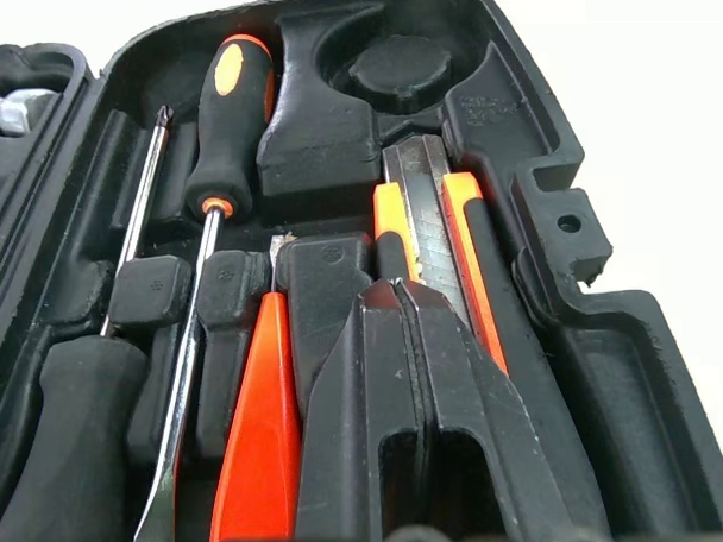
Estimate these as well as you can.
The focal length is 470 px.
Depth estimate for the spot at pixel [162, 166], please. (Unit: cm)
about 15.0 centimeters
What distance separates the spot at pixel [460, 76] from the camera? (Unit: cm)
about 15.4 centimeters
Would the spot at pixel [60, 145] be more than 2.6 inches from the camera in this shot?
yes
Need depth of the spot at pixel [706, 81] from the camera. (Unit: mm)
about 162 millimeters
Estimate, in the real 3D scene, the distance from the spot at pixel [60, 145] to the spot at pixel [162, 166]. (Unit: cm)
about 3.2 centimeters
